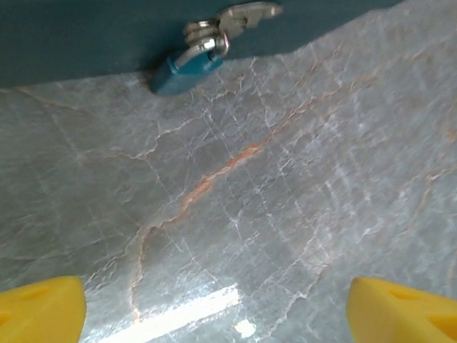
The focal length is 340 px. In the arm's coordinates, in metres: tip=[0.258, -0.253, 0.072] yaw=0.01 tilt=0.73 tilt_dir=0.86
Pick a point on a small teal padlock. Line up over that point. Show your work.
Small teal padlock: at (188, 68)
Spot straight below the gripper: (144, 257)
Gap right in the image ≈ 0.007 m
Gap up in the image ≈ 0.076 m
Image right, in the arm's axes = (cos(yaw), sin(yaw)) = (cos(0.01), sin(0.01)) = (1.000, 0.010)
Image up, in the arm's axes = (-sin(yaw), cos(yaw)) = (-0.010, 1.000)
Move = gap right × image right + gap up × image up = 0.007 × (1.000, 0.010) + 0.076 × (-0.010, 1.000) = (0.006, 0.076) m
Target = tip + move = (0.258, -0.253) + (0.006, 0.076) = (0.264, -0.177) m
Distance to move = √(0.006² + 0.076²) = 0.076 m
Already lined up (within 0.02 m)? 0.076 ≥ 0.02, so no
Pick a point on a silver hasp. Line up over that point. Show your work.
Silver hasp: at (248, 13)
Spot straight below the gripper: (144, 257)
Gap right in the image ≈ 0.009 m
Gap up in the image ≈ 0.080 m
Image right, in the arm's axes = (cos(yaw), sin(yaw)) = (cos(0.01), sin(0.01)) = (1.000, 0.010)
Image up, in the arm's axes = (-sin(yaw), cos(yaw)) = (-0.010, 1.000)
Move = gap right × image right + gap up × image up = 0.009 × (1.000, 0.010) + 0.080 × (-0.010, 1.000) = (0.008, 0.080) m
Target = tip + move = (0.258, -0.253) + (0.008, 0.080) = (0.266, -0.173) m
Distance to move = √(0.008² + 0.080²) = 0.080 m
Already lined up (within 0.02 m)? 0.080 ≥ 0.02, so no
